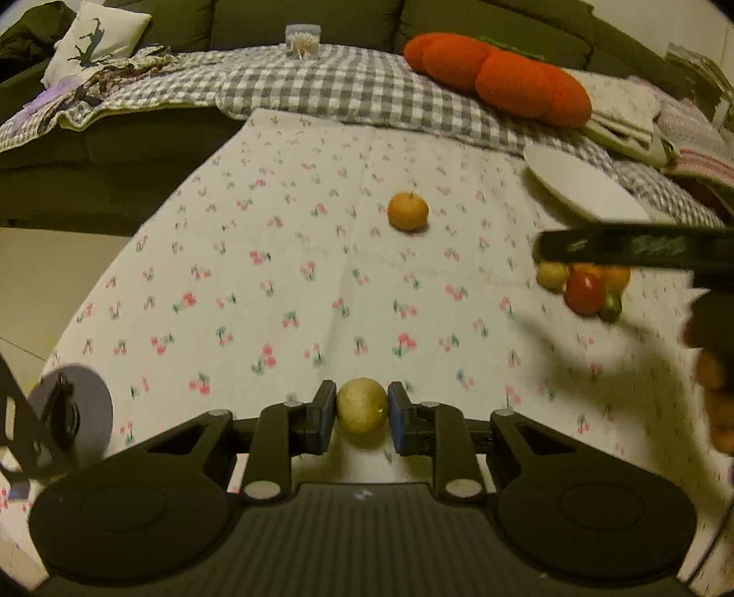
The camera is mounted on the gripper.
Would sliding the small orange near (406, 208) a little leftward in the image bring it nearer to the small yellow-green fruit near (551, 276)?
No

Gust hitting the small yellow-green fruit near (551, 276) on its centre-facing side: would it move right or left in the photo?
Right

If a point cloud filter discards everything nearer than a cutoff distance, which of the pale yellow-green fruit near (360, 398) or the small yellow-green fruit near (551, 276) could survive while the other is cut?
The small yellow-green fruit

